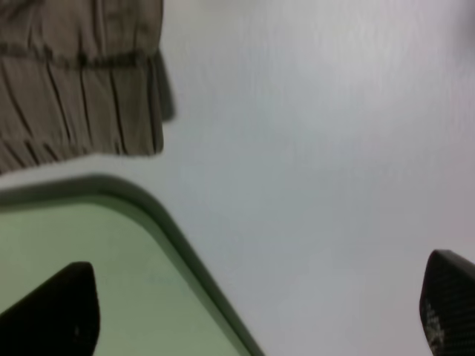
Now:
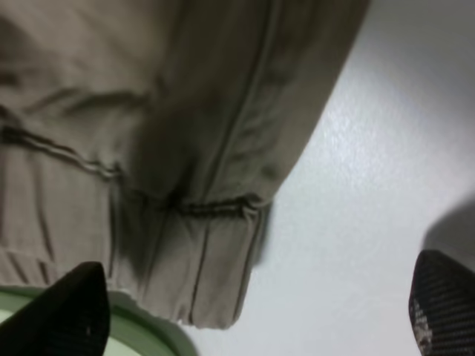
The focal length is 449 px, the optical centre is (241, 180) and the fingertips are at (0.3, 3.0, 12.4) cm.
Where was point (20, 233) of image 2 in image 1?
[6, 121]
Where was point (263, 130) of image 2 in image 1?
out of view
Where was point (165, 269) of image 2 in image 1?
[95, 114]
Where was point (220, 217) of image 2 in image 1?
[118, 67]
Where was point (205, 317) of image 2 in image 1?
[134, 147]
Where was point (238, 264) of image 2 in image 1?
[143, 102]
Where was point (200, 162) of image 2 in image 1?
[83, 23]
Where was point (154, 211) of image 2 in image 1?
[74, 71]
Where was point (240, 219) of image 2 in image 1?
[133, 67]
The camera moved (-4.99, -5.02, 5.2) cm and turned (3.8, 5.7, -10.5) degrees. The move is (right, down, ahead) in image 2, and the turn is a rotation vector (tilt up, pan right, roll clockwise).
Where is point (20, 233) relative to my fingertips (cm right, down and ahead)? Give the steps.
Match in image 1: (6, 121)
Lens distortion: small
With the camera's turn undone = (6, 121) rotated by (-3.8, -5.7, 10.5) degrees = (-38, 100)
Parallax in y = 100 - 233 = -133 px
Pixels from centre = 100 - 180 = -80 px
Depth = (focal length · move down - pixels from centre · move ahead) / parallax = (449 · (-5.02) - (-80) · 5.2) / (-133) = (-2253.98 - (-416)) / (-133) = -1837.98 / (-133) = 13.8 cm
Right of the camera = (x - centre x) · depth / focal length = (20 - 241) · 13.8 / 449 = -6.8 cm
Down from the camera = (y - centre y) · depth / focal length = (233 - 180) · 13.8 / 449 = 1.6 cm
Offset = (right, down, depth) - fingertips = (-6.8, 1.6, 13.8) - (0.3, 3.0, 12.4) = (-7.1, -1.4, 1.4) cm
Would the fingertips close on that exact spot? no
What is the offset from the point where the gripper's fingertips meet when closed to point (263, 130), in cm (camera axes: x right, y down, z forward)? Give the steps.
Match in image 1: out of view, so can't triangulate
Estimated depth ≈ 10.5 cm
Right of the camera = (x - centre x) · depth / focal length = (263 - 241) · 10.5 / 449 = 0.5 cm
Down from the camera = (y - centre y) · depth / focal length = (130 - 180) · 10.5 / 449 = -1.2 cm
Offset = (right, down, depth) - fingertips = (0.5, -1.2, 10.5) - (0.3, 3.0, 12.4) = (0.2, -4.2, -1.9) cm
Would the fingertips close on that exact spot? no
